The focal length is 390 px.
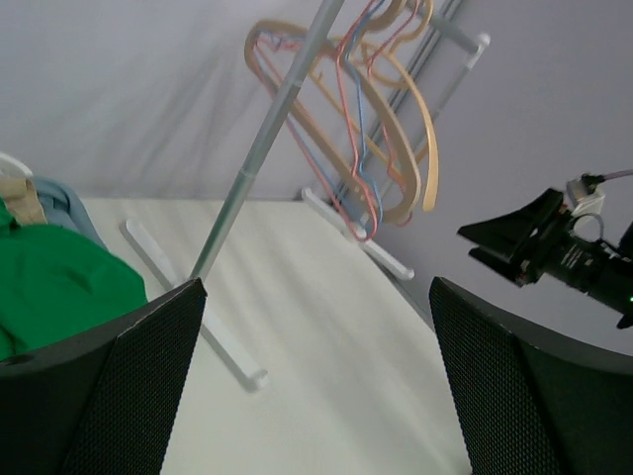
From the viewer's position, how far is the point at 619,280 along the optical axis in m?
0.420

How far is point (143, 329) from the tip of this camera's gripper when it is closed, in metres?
0.066

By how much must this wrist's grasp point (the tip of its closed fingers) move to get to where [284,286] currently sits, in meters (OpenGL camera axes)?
(-0.061, -0.076, -0.608)

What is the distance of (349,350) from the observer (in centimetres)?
70.8

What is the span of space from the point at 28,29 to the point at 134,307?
38.9cm

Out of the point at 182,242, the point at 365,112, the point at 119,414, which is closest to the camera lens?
the point at 119,414

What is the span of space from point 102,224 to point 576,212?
2.310 ft

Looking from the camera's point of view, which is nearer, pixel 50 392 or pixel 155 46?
pixel 50 392

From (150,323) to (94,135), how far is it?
65.8cm

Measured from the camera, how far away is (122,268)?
468 millimetres

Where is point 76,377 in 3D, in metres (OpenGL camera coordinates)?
(-0.045, -0.026, -0.072)

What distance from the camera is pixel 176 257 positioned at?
67.8 cm

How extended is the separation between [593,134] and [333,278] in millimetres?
585

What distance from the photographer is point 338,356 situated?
684mm

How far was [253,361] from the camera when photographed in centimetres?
56.9

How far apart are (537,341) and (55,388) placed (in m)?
0.096

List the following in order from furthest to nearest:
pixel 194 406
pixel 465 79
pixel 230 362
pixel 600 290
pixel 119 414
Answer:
pixel 465 79 > pixel 230 362 > pixel 194 406 > pixel 600 290 > pixel 119 414

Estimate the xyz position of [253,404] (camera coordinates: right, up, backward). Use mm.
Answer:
(-88, -231, -537)

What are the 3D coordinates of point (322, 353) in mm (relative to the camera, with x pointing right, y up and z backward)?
(11, -200, -670)

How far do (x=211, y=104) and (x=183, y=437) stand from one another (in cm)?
55.9

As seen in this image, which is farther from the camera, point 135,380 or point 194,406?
point 194,406

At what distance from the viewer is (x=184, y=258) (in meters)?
0.688

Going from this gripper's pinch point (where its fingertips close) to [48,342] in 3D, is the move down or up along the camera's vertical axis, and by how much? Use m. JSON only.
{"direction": "down", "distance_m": 0.077}

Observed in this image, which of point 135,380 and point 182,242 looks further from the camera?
point 182,242

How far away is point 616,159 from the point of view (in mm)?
710

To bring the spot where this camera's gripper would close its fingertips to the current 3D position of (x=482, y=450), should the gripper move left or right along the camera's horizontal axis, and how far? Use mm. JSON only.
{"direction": "right", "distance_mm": 46}

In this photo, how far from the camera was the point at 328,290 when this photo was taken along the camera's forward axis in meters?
0.814
